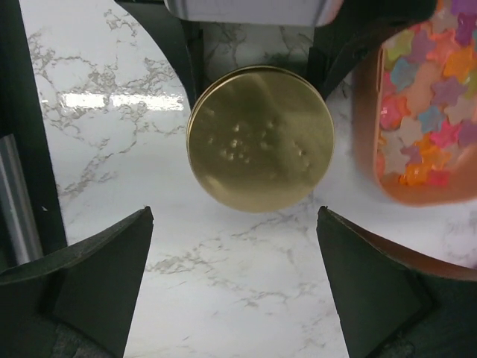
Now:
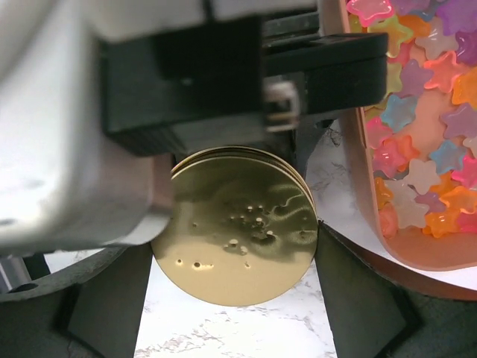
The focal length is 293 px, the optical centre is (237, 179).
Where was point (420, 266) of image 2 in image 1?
[398, 200]
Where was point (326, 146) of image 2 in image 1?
[337, 96]
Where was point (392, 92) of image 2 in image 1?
[402, 54]
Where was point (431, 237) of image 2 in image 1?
[406, 185]
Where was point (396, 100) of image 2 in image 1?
[403, 63]
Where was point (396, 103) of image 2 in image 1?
[403, 66]
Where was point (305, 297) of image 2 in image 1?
[293, 231]
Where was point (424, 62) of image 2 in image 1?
[430, 35]
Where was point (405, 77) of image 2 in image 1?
[414, 45]
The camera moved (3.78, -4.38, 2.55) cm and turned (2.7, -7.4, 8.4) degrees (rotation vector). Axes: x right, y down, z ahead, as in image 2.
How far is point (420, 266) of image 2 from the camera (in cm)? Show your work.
In image 1: (398, 200)
Lens distortion: small
With the camera's turn undone = (398, 200) rotated by (-2.7, 7.4, -8.4) degrees = (454, 187)
Parallax in y = 187 - 266 = -79 px
Pixels from centre = 187 - 179 = 8 px
Depth = (focal length × move down - pixels from centre × move ahead) / parallax = (293 × (-4.38) - 8 × 2.55) / (-79) = (-1283.34 - 20.4) / (-79) = -1303.74 / (-79) = 16.5 cm
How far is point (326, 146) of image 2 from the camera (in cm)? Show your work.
In image 1: (337, 96)
Lens distortion: small
With the camera's turn undone = (337, 96) rotated by (-2.7, 7.4, -8.4) degrees = (367, 90)
Parallax in y = 90 - 146 = -56 px
Pixels from centre = 90 - 179 = -89 px
Depth = (focal length × move down - pixels from centre × move ahead) / parallax = (293 × (-4.38) - (-89) × 2.55) / (-56) = (-1283.34 - (-226.95)) / (-56) = -1056.39 / (-56) = 18.9 cm
